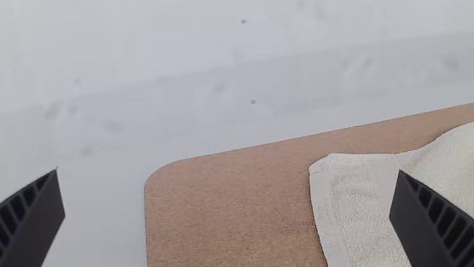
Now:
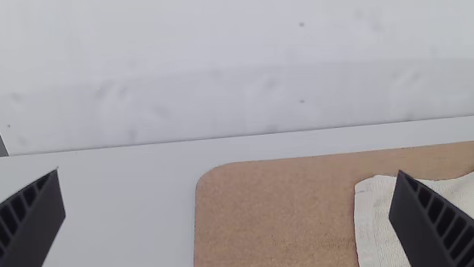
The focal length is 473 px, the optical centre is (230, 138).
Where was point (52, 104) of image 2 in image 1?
[4, 130]
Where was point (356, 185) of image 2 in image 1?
[310, 167]
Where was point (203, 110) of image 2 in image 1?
[153, 120]
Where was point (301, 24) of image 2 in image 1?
[242, 20]
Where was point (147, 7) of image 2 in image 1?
[86, 20]
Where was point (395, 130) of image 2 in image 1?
[347, 109]
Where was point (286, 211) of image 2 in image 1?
[239, 202]
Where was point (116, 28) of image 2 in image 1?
[58, 45]
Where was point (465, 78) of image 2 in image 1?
[419, 57]
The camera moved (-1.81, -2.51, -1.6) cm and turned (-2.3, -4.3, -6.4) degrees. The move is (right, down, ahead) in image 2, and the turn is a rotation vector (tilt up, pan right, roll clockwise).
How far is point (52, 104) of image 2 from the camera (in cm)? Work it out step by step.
Same point in image 1: (4, 130)
Lens distortion: too large to triangulate
Estimated depth ≈ 78.1 cm
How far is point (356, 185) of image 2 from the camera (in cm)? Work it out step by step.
Same point in image 1: (310, 167)
Lens distortion: too large to triangulate
Estimated depth ≈ 43.0 cm
